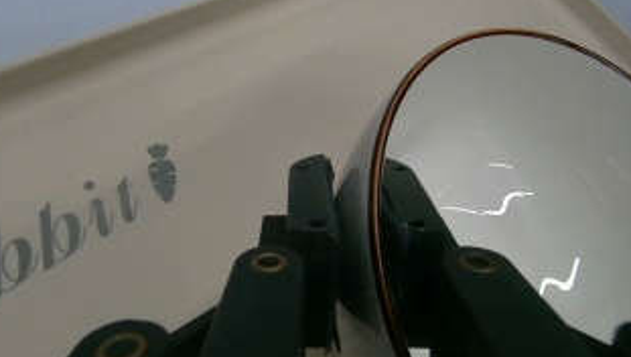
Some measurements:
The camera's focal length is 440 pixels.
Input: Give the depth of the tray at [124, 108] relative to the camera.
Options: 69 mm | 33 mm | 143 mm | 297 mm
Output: 143 mm
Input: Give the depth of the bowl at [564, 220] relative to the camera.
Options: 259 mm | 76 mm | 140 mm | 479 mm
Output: 140 mm
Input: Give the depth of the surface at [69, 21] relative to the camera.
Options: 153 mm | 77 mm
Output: 153 mm
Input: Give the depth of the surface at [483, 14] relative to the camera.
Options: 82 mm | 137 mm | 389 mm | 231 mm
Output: 231 mm
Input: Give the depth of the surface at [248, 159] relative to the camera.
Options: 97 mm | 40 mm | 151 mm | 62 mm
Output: 151 mm
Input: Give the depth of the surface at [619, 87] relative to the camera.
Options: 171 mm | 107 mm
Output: 107 mm
